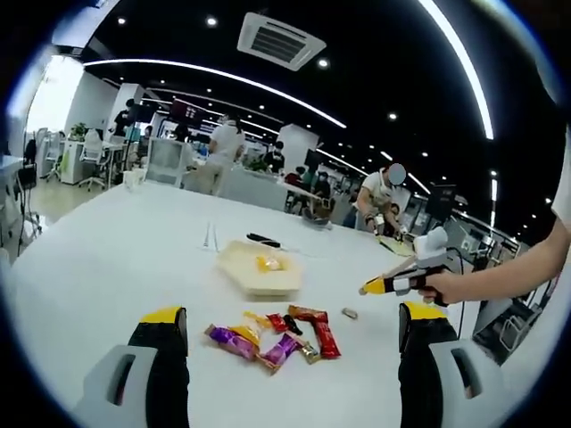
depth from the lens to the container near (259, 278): 42.6 cm
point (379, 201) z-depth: 151.9 cm
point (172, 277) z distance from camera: 31.3 cm
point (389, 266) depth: 86.6 cm
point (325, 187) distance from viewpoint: 473.5 cm
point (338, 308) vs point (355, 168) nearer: point (338, 308)
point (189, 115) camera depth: 222.2 cm
